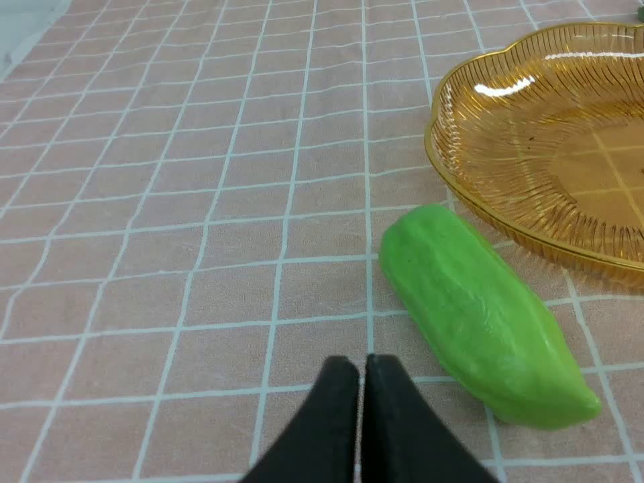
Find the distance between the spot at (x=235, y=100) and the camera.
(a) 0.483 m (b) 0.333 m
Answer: (a) 0.483 m
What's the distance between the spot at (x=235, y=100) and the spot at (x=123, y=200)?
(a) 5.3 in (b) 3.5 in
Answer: (a) 5.3 in
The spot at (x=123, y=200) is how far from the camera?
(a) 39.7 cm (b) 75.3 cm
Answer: (a) 39.7 cm
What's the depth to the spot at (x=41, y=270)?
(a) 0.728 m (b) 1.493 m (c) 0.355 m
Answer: (c) 0.355 m
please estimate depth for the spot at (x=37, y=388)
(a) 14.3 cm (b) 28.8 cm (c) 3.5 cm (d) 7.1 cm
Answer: (b) 28.8 cm
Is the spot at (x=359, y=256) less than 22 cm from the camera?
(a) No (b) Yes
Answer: (a) No
